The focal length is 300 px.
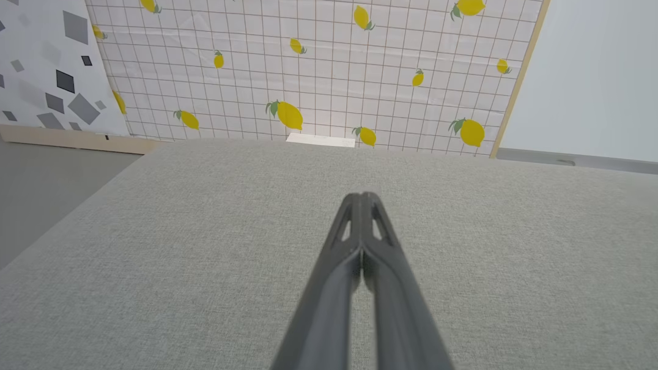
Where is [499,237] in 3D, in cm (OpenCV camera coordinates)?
(17.4, 5.4, 29.3)

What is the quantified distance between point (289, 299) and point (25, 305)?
0.679ft

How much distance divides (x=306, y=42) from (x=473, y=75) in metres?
0.49

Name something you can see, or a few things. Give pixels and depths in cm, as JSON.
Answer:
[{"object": "lemon-patterned tiled panel", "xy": [326, 63], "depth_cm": 85.9}]

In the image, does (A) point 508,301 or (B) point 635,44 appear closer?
(A) point 508,301

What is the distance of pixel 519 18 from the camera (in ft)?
2.40

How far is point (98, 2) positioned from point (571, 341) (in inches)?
47.43

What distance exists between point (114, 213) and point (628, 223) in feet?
1.92

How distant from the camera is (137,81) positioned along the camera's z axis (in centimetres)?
95.3

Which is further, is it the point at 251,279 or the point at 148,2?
the point at 148,2

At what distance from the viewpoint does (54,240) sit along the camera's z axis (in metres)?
0.30

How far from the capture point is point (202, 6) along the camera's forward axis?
80.9cm

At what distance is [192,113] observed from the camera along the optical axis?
3.280 ft

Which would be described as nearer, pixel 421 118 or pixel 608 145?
pixel 421 118

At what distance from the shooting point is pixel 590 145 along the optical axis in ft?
3.35

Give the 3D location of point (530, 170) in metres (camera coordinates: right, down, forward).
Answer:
(0.300, -0.022, 0.422)

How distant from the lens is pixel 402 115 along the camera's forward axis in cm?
91.8

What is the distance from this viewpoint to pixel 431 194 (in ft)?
1.16
